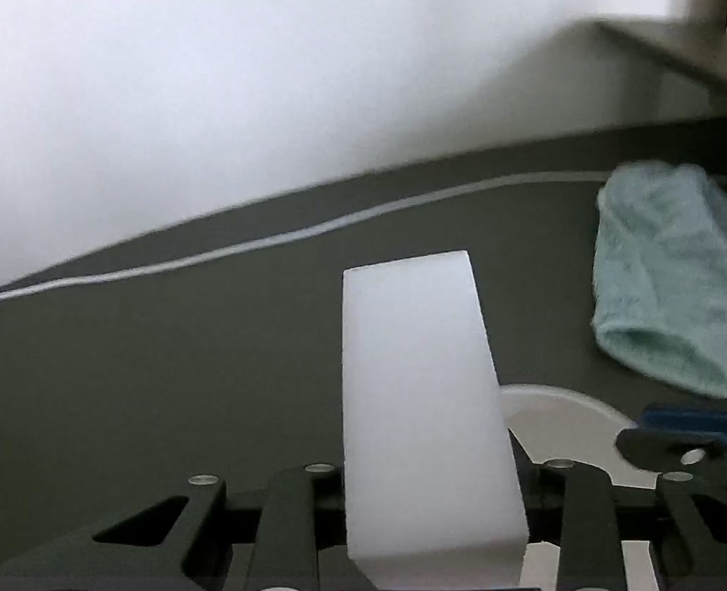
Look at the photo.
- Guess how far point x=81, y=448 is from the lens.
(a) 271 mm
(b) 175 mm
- a
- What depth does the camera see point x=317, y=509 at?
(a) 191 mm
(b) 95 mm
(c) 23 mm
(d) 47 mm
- b
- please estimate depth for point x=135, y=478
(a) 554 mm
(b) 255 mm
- b
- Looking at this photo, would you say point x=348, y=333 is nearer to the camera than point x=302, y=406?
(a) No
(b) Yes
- b
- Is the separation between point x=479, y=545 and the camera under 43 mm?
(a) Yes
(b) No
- b
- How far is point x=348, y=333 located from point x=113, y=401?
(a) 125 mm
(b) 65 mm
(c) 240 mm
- c
